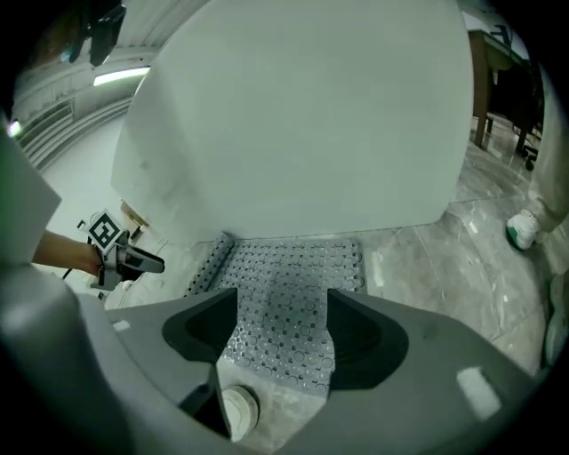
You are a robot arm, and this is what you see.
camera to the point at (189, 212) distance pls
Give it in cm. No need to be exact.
44 centimetres
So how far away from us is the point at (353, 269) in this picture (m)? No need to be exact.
0.27 metres
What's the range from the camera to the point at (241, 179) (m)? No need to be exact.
0.29 metres
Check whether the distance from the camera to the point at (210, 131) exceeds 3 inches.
yep
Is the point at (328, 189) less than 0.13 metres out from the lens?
nope
